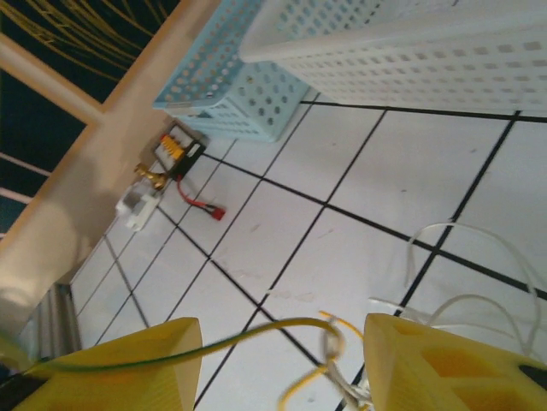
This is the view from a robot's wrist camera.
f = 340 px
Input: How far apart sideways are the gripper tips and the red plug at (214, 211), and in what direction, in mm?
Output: left 67
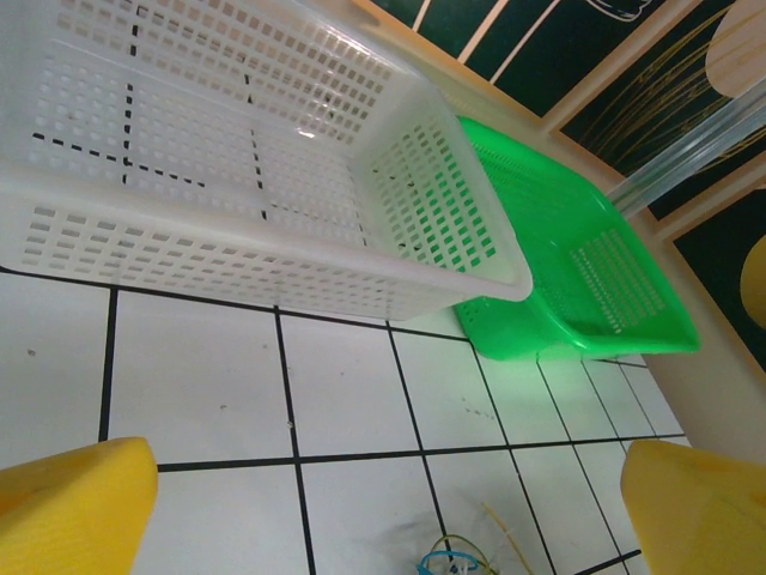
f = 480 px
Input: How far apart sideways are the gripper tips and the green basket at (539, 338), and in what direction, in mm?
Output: right 125
